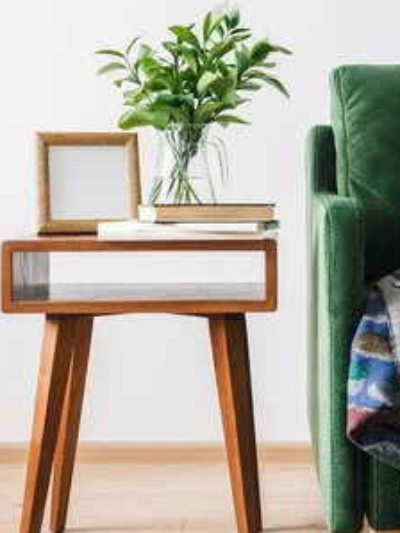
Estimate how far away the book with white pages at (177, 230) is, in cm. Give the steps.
Edges: (96, 230), (278, 227)
Real size ≈ 27.4 cm
Size in the image = √((278 − 96)² + (230 − 227)²) = 182 px
Focal length ≈ 1140 px
Depth = focal length × real size ÷ size in the image = 1140 × 27.4 ÷ 182 = 171.6 cm
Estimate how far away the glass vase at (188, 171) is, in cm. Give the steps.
Edges: (155, 168), (228, 168)
Real size ≈ 12.0 cm
Size in the image = 228 − 155 = 73 px
Depth = focal length × real size ÷ size in the image = 1140 × 12.0 ÷ 73 = 187.4 cm
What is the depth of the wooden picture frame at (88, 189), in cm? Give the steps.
Edges: (36, 182), (140, 182)
Real size ≈ 16.9 cm
Size in the image = 140 − 36 = 104 px
Depth = focal length × real size ÷ size in the image = 1140 × 16.9 ÷ 104 = 185.2 cm
